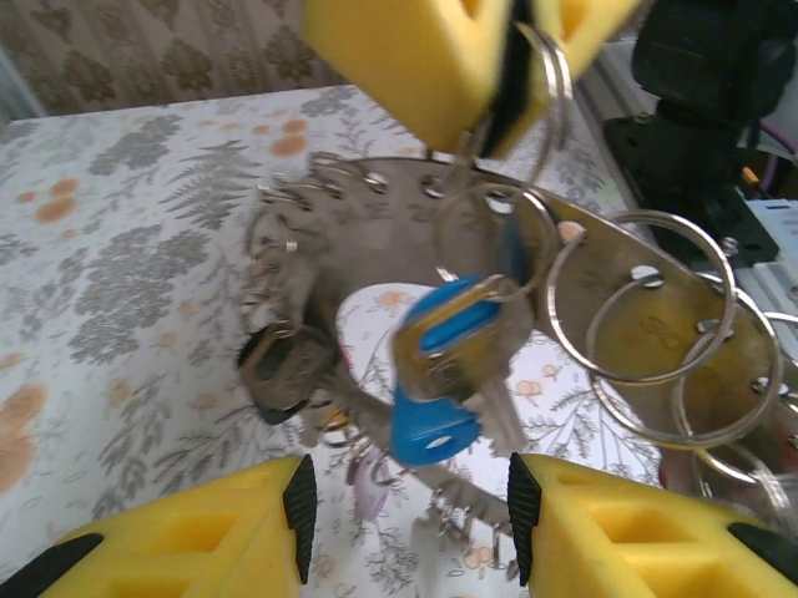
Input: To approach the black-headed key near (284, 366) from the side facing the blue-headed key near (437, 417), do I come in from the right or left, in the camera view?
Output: Right
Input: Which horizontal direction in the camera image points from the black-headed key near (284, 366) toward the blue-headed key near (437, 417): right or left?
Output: Right
